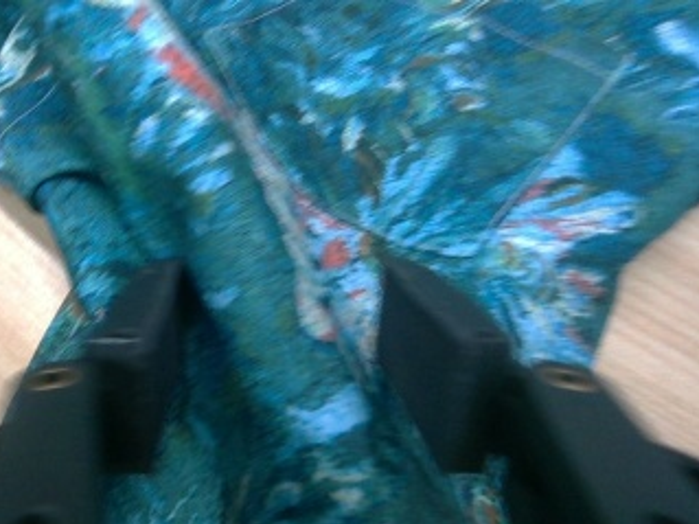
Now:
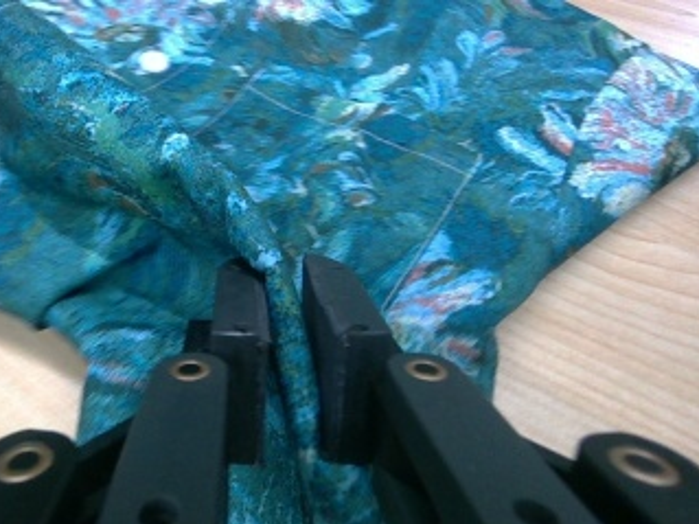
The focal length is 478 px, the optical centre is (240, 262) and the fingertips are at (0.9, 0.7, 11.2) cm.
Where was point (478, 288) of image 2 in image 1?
[613, 215]
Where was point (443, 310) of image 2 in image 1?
[567, 236]
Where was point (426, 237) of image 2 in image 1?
[549, 150]
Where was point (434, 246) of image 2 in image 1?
[560, 161]
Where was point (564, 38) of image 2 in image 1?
out of view
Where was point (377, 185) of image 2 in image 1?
[492, 86]
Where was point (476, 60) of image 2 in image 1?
out of view
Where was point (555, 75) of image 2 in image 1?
out of view
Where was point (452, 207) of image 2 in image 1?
[586, 116]
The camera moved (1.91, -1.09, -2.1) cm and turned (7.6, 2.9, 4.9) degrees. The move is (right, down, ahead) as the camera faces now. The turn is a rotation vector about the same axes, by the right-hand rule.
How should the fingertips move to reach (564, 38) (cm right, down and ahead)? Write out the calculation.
Same point in image 1: out of view, so can't triangulate
Estimated depth ≈ 19.2 cm
Right of the camera ≈ 13.2 cm
Down from the camera ≈ -9.1 cm
Offset = (right, down, depth) − fingertips = (13.2, -9.1, 19.2) − (0.9, 0.7, 11.2) = (12.3, -9.8, 8.0) cm
Would closing now pinch that exact spot? no
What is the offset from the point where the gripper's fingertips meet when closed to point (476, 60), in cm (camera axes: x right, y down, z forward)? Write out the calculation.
Same point in image 1: out of view, so can't triangulate
Estimated depth ≈ 19.5 cm
Right of the camera = (x − centre x) × depth / focal length = (476 − 240) × 19.5 / 478 = 9.6 cm
Down from the camera = (y − centre y) × depth / focal length = (60 − 262) × 19.5 / 478 = -8.2 cm
Offset = (right, down, depth) − fingertips = (9.6, -8.2, 19.5) − (0.9, 0.7, 11.2) = (8.7, -8.9, 8.3) cm
Would closing now pinch that exact spot? no
